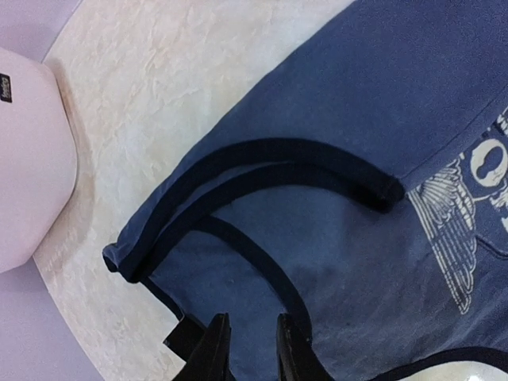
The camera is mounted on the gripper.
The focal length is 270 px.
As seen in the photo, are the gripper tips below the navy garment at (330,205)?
yes

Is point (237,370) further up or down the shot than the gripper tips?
down

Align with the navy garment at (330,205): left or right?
right

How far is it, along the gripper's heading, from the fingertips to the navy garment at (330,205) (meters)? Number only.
0.104

